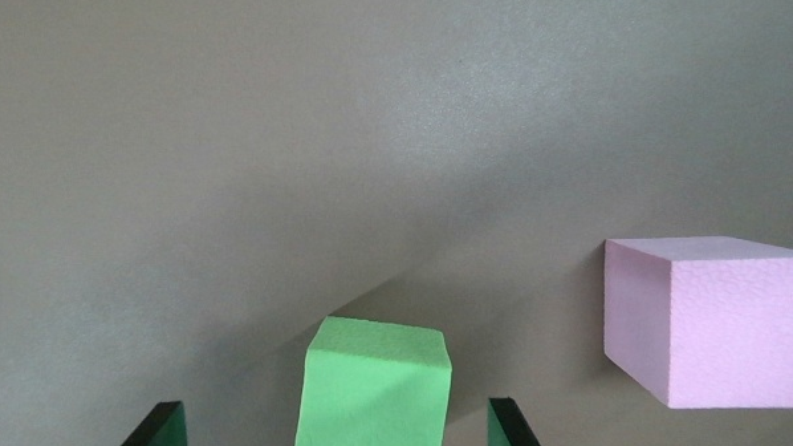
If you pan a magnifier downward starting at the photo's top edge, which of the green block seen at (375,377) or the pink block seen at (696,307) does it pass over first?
The pink block.
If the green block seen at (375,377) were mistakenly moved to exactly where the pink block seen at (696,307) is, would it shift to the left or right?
Right.
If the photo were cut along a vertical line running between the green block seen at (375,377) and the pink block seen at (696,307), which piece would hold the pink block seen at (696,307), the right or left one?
Right.
